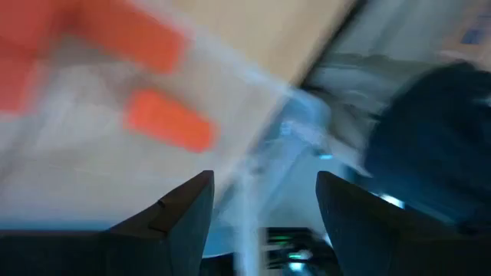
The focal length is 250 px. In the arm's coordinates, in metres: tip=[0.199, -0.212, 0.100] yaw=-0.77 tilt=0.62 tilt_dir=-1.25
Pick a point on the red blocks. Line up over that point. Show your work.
Red blocks: at (169, 121)
Spot straight below the gripper: (177, 89)
Error right in the image ~ -0.010 m
Error up in the image ~ -0.025 m
Image right, in the arm's axes = (cos(yaw), sin(yaw)) = (cos(-0.77), sin(-0.77)) = (0.718, -0.696)
Image up, in the arm's axes = (-sin(yaw), cos(yaw)) = (0.696, 0.718)
Move = error right * image right + error up * image up = -0.010 * (0.718, -0.696) + (-0.025) * (0.696, 0.718) = (-0.025, -0.011) m
Goal = tip + move = (0.199, -0.212) + (-0.025, -0.011) = (0.174, -0.223) m
Distance to move = sqrt((-0.025)**2 + (-0.011)**2) = 0.027 m
Lined up already (within 0.02 m)? 0.027 >= 0.02, so no
